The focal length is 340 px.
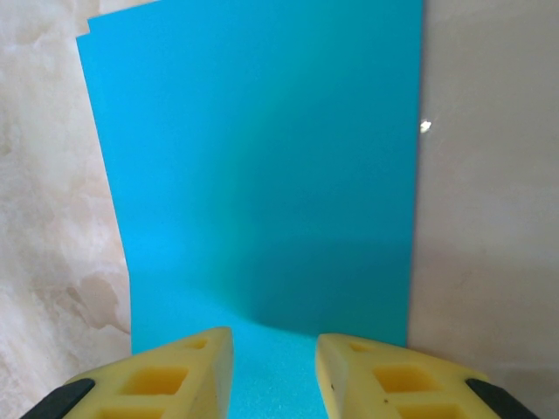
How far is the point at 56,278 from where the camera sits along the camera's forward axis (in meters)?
0.159

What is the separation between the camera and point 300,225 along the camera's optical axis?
83 mm

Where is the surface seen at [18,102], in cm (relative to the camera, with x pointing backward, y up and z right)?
(-12.9, 4.2, -9.9)

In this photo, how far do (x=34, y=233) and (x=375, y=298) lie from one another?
15.6cm

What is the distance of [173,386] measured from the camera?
72 mm

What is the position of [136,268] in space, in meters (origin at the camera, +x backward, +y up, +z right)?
(-0.123, -0.020, -0.052)

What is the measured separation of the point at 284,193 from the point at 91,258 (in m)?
0.098

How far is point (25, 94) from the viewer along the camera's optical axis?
0.125 m

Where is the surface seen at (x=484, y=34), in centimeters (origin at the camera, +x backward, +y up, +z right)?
(-5.5, 2.9, 3.3)

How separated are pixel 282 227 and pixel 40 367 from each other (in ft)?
0.694

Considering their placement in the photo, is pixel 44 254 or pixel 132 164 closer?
pixel 132 164

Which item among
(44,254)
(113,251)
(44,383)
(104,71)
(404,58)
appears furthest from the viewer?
(44,383)

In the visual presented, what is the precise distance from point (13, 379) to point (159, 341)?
0.649 ft

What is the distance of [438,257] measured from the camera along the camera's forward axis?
0.226 ft

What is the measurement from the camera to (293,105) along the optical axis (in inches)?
2.93

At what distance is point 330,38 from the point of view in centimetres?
6.6

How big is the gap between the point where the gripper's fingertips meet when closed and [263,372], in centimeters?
1.8

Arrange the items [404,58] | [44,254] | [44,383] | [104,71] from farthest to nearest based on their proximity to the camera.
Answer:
1. [44,383]
2. [44,254]
3. [104,71]
4. [404,58]

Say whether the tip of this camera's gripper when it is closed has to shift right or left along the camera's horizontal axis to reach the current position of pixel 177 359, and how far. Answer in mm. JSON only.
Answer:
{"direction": "left", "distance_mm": 22}

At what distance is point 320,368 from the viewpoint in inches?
3.50

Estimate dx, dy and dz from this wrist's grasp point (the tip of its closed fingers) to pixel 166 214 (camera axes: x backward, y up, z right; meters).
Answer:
(-0.013, 0.035, -0.036)

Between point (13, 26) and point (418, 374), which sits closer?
point (418, 374)

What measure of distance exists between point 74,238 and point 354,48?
13.0cm

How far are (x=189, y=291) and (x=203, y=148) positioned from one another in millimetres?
48

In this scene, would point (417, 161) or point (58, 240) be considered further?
point (58, 240)

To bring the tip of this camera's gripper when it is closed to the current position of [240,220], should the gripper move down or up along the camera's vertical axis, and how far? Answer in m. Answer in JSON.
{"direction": "up", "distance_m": 0.033}

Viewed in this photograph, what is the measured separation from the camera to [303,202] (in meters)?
0.081
